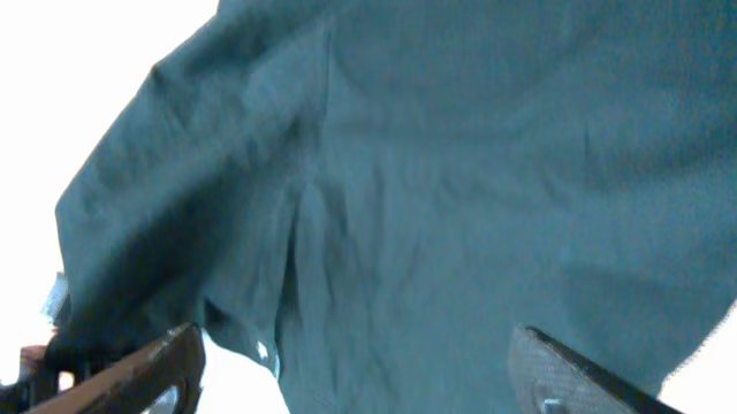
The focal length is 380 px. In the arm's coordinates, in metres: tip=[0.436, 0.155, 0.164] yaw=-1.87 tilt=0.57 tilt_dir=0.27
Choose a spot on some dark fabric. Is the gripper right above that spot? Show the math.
Dark fabric: at (395, 177)
Spot straight below the gripper: (448, 266)
Gap right in the image ≈ -0.037 m
Gap up in the image ≈ 0.063 m
Image right, in the arm's axes = (cos(yaw), sin(yaw)) = (cos(-1.87), sin(-1.87)) = (-0.295, -0.956)
Image up, in the arm's axes = (-sin(yaw), cos(yaw)) = (0.956, -0.295)
Move = gap right × image right + gap up × image up = -0.037 × (-0.295, -0.956) + 0.063 × (0.956, -0.295) = (0.071, 0.017) m
Target = tip + move = (0.436, 0.155) + (0.071, 0.017) = (0.507, 0.172) m
Distance to move = √(0.071² + 0.017²) = 0.073 m
Lined up (within 0.02 m)? 0.073 ≥ 0.02, so no
